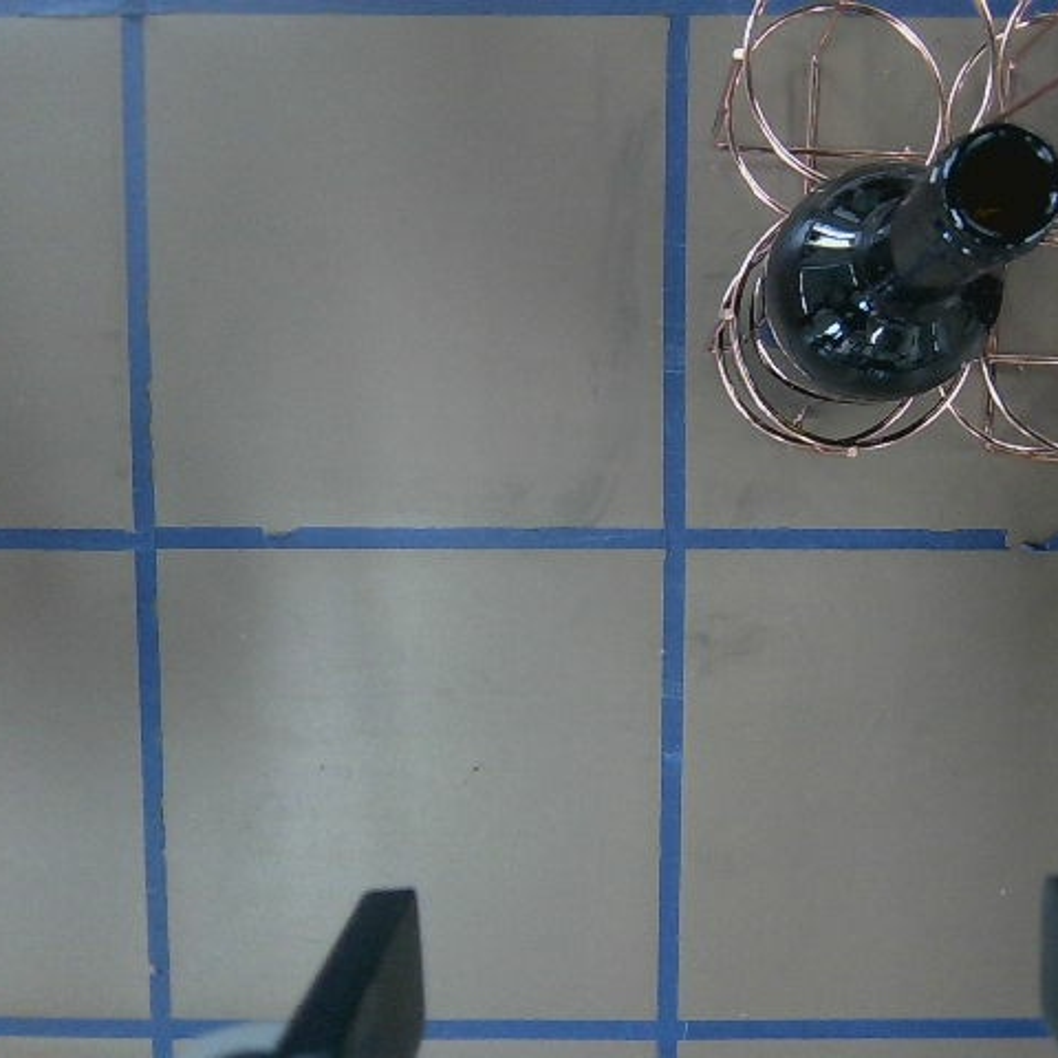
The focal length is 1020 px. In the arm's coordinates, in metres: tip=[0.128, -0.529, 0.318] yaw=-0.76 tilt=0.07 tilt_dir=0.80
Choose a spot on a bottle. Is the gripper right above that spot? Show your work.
Bottle: at (880, 287)
Where the gripper would land: (677, 635)
Offset right in the picture ≈ 0.052 m
Offset up in the picture ≈ 0.120 m
Picture right, in the arm's axes = (cos(yaw), sin(yaw)) = (cos(-0.76), sin(-0.76)) = (0.725, -0.689)
Picture up, in the arm's axes = (-sin(yaw), cos(yaw)) = (0.689, 0.725)
Move = offset right * picture right + offset up * picture up = 0.052 * (0.725, -0.689) + 0.120 * (0.689, 0.725) = (0.120, 0.051) m
Target = tip + move = (0.128, -0.529) + (0.120, 0.051) = (0.248, -0.478) m
Distance to move = sqrt(0.120^2 + 0.051^2) = 0.130 m
Lined up (within 0.02 m)? 0.130 >= 0.02, so no
